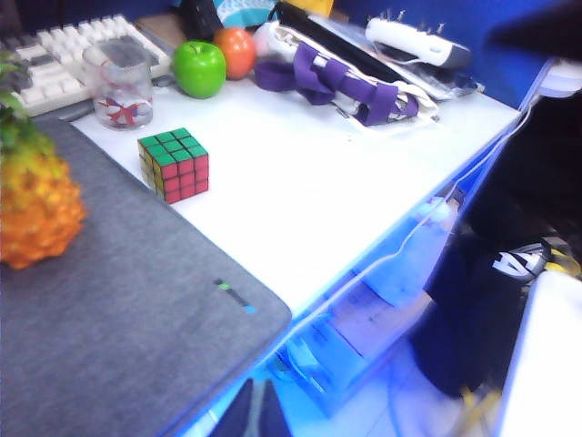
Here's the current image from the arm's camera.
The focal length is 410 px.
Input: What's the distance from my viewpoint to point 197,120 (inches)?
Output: About 23.7 in.
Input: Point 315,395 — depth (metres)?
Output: Its depth is about 1.023 m.
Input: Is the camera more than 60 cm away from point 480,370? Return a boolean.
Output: True
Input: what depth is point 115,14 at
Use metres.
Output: About 0.696 m from the camera.
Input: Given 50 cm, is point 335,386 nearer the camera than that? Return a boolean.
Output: False
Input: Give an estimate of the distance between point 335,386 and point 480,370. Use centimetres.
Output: It comes to 41.2 cm.
